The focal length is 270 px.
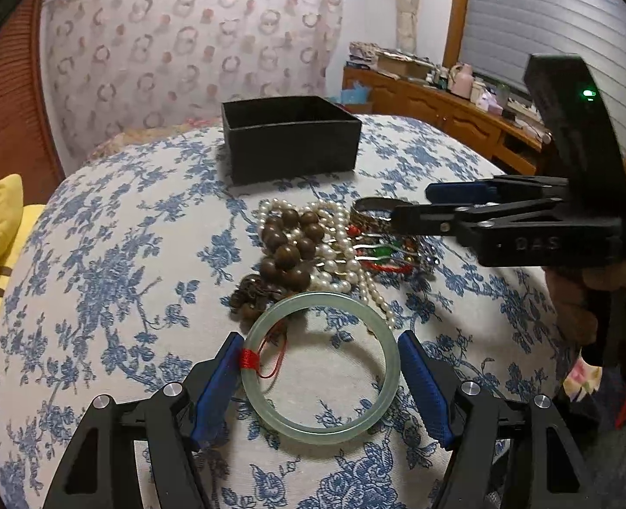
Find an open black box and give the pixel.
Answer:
[289, 137]

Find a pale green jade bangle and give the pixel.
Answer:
[323,368]

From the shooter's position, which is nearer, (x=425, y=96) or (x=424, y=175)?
(x=424, y=175)

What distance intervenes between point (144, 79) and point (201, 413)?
7.155ft

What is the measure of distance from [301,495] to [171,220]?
0.701ft

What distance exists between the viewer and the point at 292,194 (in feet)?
0.769

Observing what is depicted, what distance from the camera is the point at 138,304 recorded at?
0.469 feet

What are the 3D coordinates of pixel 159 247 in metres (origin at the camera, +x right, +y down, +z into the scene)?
(-0.117, -0.007, 0.180)

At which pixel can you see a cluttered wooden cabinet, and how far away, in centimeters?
[444,100], 123.0 centimeters

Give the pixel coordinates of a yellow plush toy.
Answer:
(0,249)

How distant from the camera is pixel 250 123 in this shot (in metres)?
0.307

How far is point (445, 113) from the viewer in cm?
126.0

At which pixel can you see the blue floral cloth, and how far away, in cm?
(117, 274), 15.8 cm

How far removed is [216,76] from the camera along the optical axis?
1595mm

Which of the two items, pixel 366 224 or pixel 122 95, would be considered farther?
pixel 122 95

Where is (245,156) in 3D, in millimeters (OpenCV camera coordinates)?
(-60, -87, 223)

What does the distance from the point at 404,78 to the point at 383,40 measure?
76.5cm

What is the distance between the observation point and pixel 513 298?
0.537 ft

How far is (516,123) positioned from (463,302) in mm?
1657

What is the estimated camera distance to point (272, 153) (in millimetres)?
230

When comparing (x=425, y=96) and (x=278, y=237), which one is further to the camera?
(x=425, y=96)

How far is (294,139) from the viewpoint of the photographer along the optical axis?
227 millimetres
